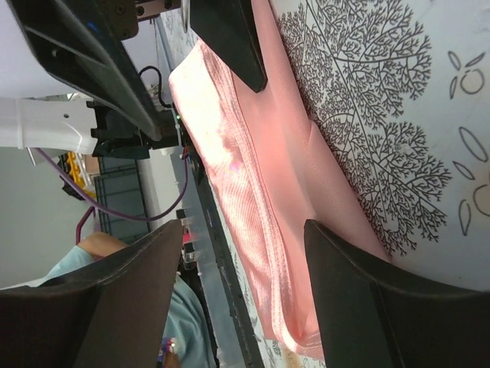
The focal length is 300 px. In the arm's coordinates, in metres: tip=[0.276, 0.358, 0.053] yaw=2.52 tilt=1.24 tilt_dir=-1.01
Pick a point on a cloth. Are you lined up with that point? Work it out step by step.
Cloth: pixel (276, 176)
Going straight down, the gripper lands at: (299, 213)
Error right in the picture ≈ -0.027 m
Error up in the picture ≈ 0.009 m
Picture right, in the arm's axes = (cos(yaw), sin(yaw)) = (cos(2.52), sin(2.52)) = (-0.813, 0.582)
Picture up, in the arm's axes = (-sin(yaw), cos(yaw)) = (-0.582, -0.813)
Move = error right · picture right + error up · picture up = -0.027 · (-0.813, 0.582) + 0.009 · (-0.582, -0.813) = (0.017, -0.023) m
New position = tip + move = (0.276, 0.358) + (0.017, -0.023) = (0.293, 0.335) m
Distance to move = √(0.017² + (-0.023)²) = 0.029 m
Lined up (within 0.02 m)? 0.029 ≥ 0.02, so no
